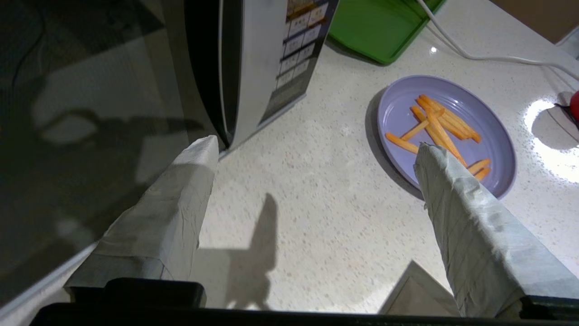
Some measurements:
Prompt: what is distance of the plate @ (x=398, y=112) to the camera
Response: approximately 38.2 centimetres

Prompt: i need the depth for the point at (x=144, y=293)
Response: approximately 6.2 centimetres

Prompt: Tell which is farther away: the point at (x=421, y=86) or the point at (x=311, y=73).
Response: the point at (x=421, y=86)

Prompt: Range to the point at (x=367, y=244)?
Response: approximately 30.2 centimetres

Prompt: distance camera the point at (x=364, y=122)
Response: approximately 37.1 centimetres

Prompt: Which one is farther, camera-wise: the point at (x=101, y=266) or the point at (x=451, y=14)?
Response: the point at (x=451, y=14)

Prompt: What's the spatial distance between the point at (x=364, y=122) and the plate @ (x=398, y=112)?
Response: approximately 5.2 centimetres

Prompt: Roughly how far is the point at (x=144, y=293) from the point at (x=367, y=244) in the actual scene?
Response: approximately 27.1 centimetres

